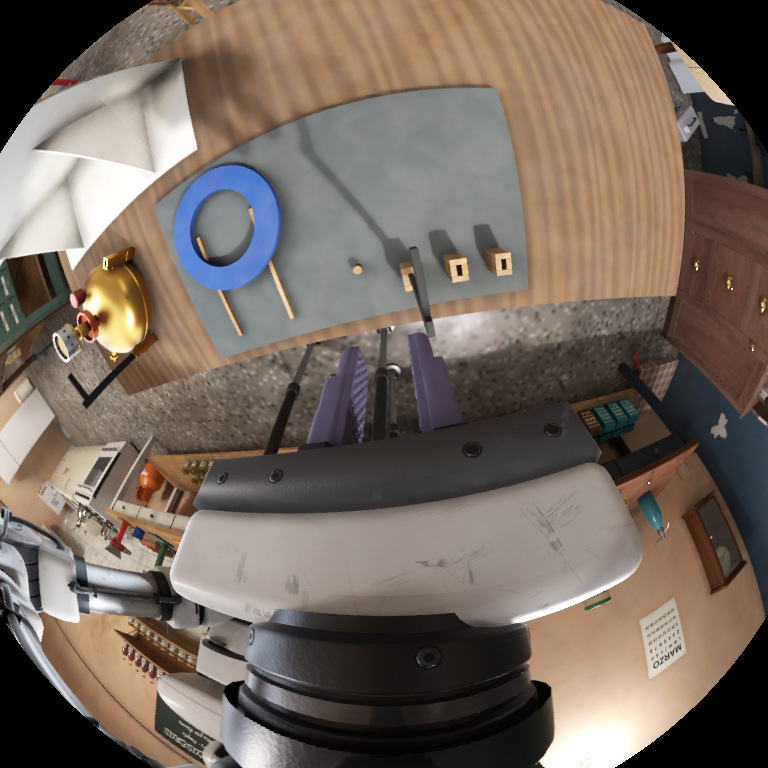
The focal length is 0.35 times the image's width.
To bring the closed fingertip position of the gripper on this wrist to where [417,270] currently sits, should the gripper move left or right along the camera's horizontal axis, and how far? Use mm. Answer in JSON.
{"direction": "right", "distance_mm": 19}

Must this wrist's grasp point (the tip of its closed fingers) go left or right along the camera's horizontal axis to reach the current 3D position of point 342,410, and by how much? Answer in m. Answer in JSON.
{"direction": "left", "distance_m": 0.018}

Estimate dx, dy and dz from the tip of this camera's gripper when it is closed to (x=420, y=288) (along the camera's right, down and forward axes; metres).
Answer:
(0.021, -0.043, 0.009)

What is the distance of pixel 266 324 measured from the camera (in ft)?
1.164

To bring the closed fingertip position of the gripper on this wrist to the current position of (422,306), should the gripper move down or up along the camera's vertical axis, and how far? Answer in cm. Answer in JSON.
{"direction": "up", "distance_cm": 3.3}

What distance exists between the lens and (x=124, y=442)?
6.067ft

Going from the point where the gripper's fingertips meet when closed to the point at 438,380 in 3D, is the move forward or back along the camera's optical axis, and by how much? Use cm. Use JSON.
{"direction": "back", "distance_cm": 4.8}

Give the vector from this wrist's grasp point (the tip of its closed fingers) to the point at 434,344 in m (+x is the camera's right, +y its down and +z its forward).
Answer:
(0.248, -0.179, 1.157)

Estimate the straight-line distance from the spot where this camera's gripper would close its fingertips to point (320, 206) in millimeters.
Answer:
233

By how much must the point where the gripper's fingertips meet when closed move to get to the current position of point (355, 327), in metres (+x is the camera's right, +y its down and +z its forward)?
(-0.042, -0.063, 0.219)

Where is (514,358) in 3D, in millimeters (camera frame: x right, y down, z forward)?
(711, -139, 1349)

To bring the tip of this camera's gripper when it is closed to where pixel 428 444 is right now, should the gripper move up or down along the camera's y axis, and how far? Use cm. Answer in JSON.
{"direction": "down", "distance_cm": 3.1}

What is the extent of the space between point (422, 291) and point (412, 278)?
0.111 m

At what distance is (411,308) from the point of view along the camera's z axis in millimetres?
354

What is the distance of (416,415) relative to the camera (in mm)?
1599

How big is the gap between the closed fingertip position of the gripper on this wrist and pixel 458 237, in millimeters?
226

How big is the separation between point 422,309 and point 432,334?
0.69 inches

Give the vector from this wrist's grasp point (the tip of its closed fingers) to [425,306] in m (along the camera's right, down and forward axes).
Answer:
(0.025, -0.033, 0.016)

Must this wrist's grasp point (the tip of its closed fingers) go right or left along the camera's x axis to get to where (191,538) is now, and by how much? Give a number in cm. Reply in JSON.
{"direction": "left", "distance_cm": 5.3}

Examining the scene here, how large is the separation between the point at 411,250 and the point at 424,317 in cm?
4.5
